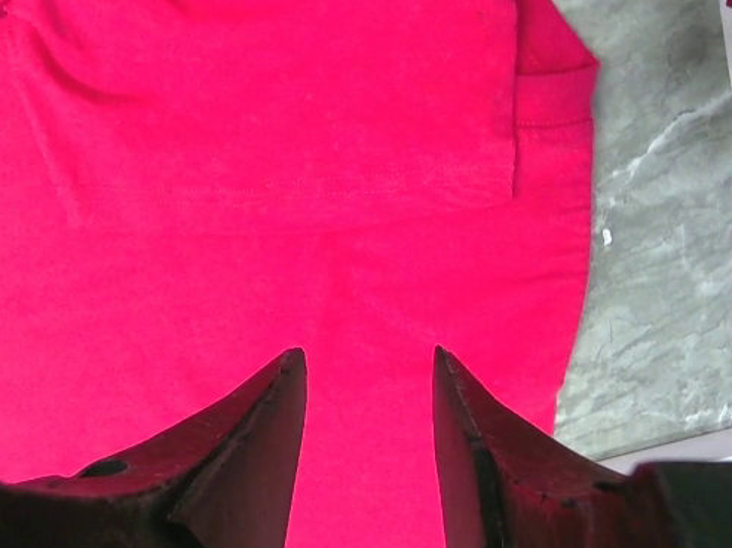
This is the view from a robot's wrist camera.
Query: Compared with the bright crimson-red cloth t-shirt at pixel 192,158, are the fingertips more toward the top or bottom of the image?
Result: bottom
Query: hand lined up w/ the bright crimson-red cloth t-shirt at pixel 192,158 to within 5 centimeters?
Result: no
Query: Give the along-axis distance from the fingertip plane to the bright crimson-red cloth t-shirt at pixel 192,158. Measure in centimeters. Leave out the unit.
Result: 12.1
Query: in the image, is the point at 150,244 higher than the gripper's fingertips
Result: yes
